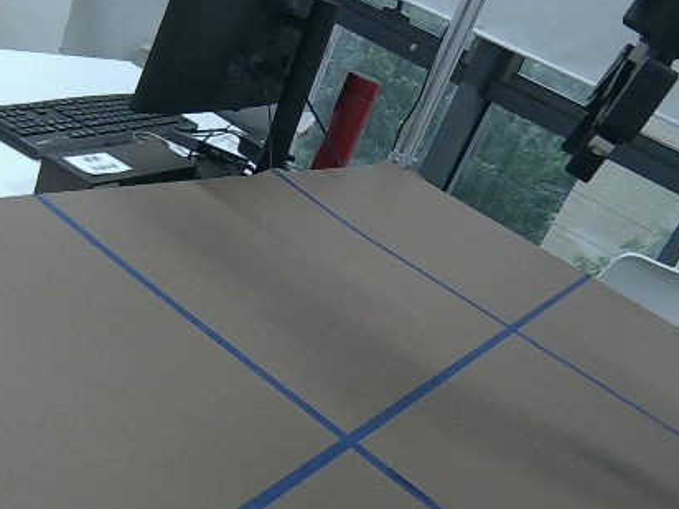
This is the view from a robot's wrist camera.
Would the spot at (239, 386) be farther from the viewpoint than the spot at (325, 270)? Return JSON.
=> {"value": false}
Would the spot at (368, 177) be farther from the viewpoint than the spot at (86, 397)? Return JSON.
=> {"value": true}
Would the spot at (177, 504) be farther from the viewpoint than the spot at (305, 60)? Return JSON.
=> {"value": false}
